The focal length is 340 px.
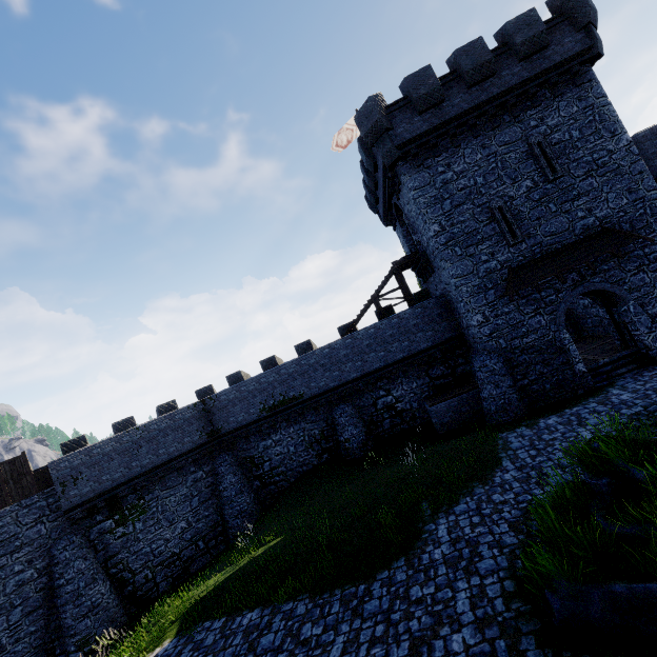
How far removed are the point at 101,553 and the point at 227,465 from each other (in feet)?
23.9

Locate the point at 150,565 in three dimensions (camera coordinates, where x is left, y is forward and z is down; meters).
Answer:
(9.78, 18.49, 12.99)

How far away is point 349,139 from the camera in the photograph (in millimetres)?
23903

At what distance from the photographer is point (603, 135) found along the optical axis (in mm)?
15716

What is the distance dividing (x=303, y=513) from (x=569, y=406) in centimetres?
1232

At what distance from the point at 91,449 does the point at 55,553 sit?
4.78 metres

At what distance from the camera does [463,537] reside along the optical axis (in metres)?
8.73

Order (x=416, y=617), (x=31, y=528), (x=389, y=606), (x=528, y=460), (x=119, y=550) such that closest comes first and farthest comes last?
1. (x=416, y=617)
2. (x=389, y=606)
3. (x=528, y=460)
4. (x=31, y=528)
5. (x=119, y=550)

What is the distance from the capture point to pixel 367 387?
818 inches

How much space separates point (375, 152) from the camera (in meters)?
18.6

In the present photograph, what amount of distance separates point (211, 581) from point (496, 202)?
66.5 ft

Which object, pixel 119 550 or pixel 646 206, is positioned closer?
pixel 646 206

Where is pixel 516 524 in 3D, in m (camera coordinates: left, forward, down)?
(-4.70, 8.49, 4.92)

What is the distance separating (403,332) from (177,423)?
1493cm

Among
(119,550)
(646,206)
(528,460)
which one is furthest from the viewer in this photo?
(119,550)

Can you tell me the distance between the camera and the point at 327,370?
20.7 metres

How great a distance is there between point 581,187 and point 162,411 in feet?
93.1

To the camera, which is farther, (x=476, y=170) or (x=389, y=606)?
(x=476, y=170)

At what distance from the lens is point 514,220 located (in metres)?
16.2

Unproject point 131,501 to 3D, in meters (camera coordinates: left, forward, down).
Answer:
(11.05, 18.87, 9.68)

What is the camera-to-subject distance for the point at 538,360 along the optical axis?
15797 mm

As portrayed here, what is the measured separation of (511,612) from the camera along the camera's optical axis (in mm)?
6006

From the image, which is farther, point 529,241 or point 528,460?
point 529,241
